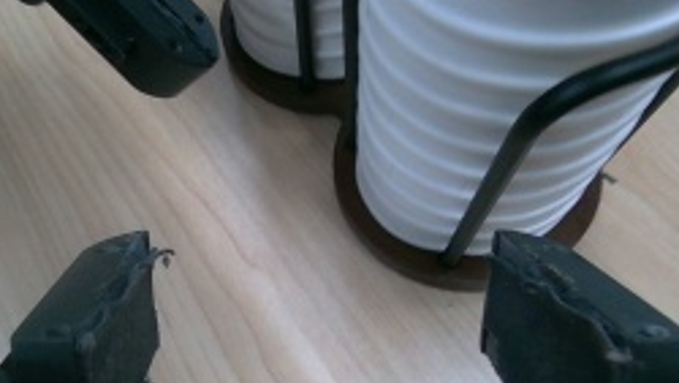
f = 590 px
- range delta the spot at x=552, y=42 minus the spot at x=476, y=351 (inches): -3.7
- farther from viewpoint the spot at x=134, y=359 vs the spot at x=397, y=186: spot at x=397, y=186
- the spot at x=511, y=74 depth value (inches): 5.6
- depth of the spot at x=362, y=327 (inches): 9.1
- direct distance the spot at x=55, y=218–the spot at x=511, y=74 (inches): 8.2
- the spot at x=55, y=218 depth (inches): 10.2
